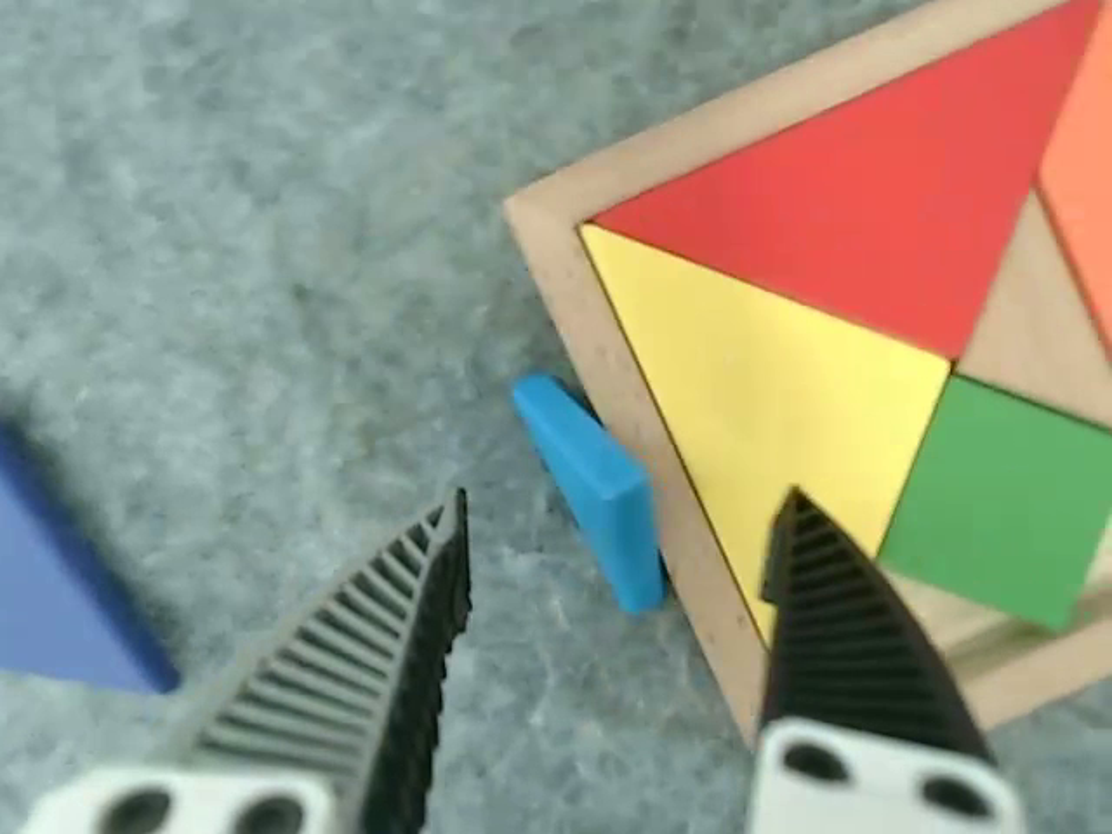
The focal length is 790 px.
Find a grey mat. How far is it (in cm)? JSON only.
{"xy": [263, 263], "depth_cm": 13.4}
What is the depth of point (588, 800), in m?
0.137
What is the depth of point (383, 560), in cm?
10.2
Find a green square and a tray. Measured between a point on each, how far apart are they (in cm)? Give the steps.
Green square: at (999, 504), depth ≈ 13.0 cm
Tray: at (600, 346), depth ≈ 12.6 cm
Difference in the image plane ≈ 7.1 cm
Depth difference = 13.0 − 12.6 = 0.4 cm
Total distance = √(difference in the image plane² + depth difference²) = √(7.1² + 0.4²) = 7.1 cm
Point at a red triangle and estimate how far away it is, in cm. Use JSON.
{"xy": [853, 207], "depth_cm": 12.7}
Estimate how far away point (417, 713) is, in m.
0.090
